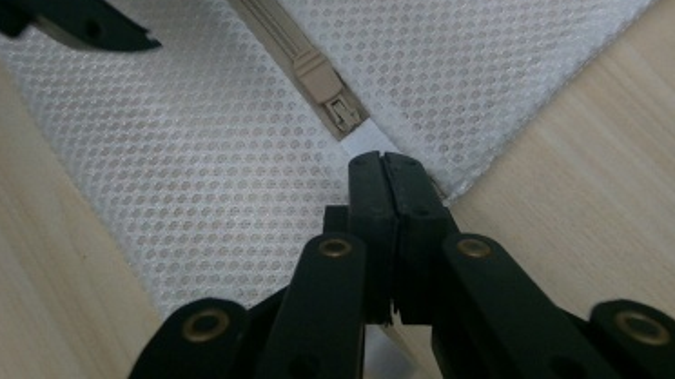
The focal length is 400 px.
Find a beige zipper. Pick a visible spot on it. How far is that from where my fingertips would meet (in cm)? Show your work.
Where the fingertips would meet: pixel (378, 184), depth: about 11.2 cm
Beige zipper: pixel (303, 64), depth: about 12.7 cm
Ahead = object depth - fingertip depth = 12.7 - 11.2 = 1.5 cm
Right of the fingertips: about -2.3 cm
Down from the fingertips: about -3.8 cm
Distance = sqrt(ahead^2 + right^2 + down^2) = sqrt(1.5^2 + (-2.3)^2 + (-3.8)^2) = 4.7 cm
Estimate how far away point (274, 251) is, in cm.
11.3
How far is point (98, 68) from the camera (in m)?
0.131
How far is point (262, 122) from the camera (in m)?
0.124
